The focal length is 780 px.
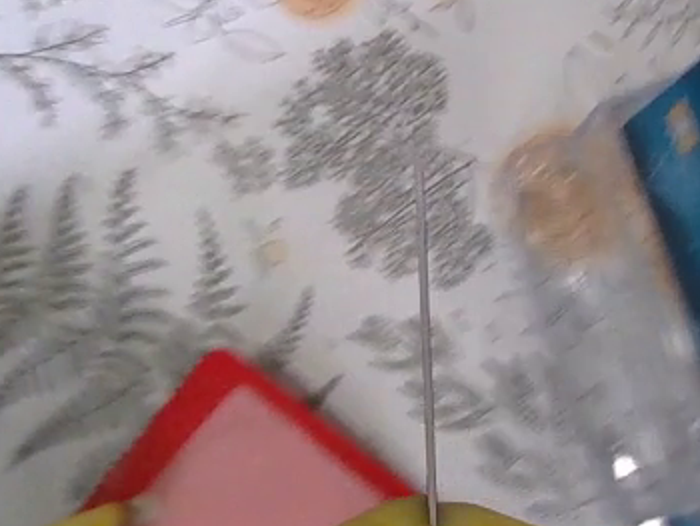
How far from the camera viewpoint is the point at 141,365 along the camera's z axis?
255mm

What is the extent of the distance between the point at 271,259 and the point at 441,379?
0.07 meters

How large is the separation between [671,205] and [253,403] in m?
0.13

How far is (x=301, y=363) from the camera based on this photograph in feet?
0.80

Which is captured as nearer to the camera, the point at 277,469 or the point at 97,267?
the point at 277,469

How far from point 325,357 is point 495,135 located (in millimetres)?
86

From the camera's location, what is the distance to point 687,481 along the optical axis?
20.8cm

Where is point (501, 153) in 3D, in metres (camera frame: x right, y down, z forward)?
(0.046, -0.034, 0.235)

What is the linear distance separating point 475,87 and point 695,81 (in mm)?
81

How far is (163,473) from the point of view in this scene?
234 mm

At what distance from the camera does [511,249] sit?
0.23 m

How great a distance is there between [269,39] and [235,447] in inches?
5.04

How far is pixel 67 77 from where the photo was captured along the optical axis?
0.884 feet

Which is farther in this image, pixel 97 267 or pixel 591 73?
pixel 97 267

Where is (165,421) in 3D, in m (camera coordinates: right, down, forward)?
(-0.053, 0.046, 0.235)

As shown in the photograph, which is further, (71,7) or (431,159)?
(71,7)

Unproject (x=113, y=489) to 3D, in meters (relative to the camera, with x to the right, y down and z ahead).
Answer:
(-0.069, 0.066, 0.237)

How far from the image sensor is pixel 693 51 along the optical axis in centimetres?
22.5

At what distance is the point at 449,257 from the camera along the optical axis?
0.24 m

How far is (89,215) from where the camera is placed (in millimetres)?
263
